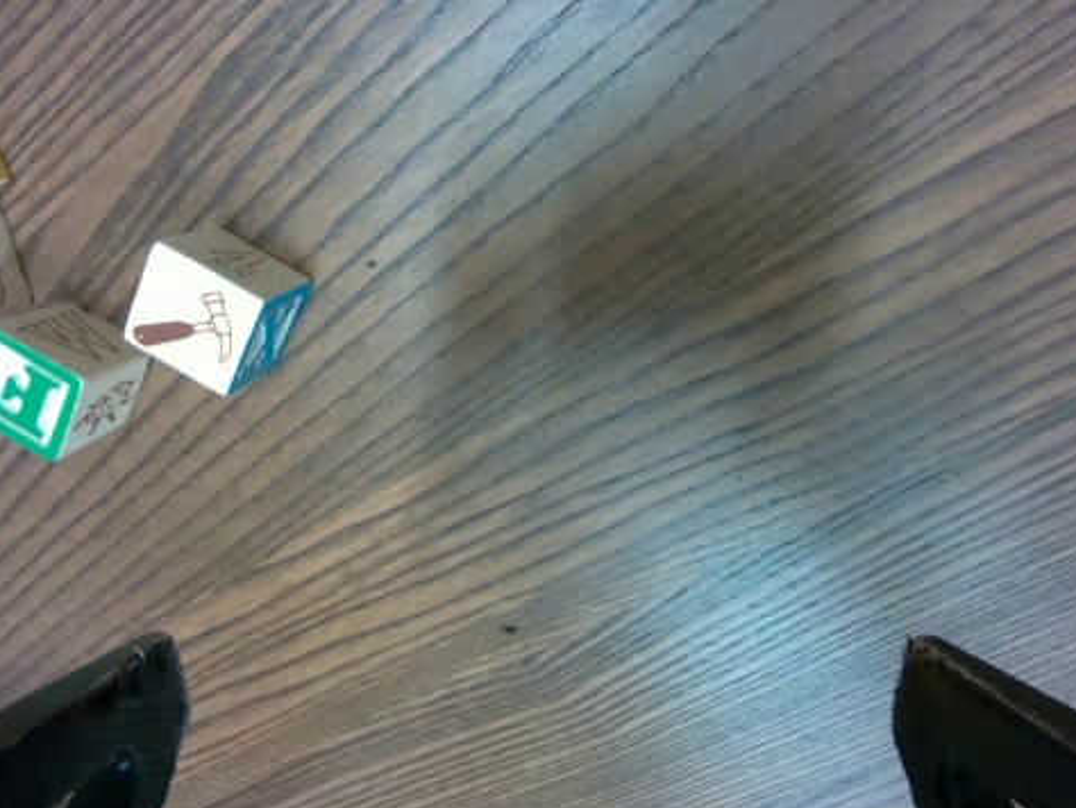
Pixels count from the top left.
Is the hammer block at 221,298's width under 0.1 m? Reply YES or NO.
YES
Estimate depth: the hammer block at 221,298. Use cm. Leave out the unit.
17.8
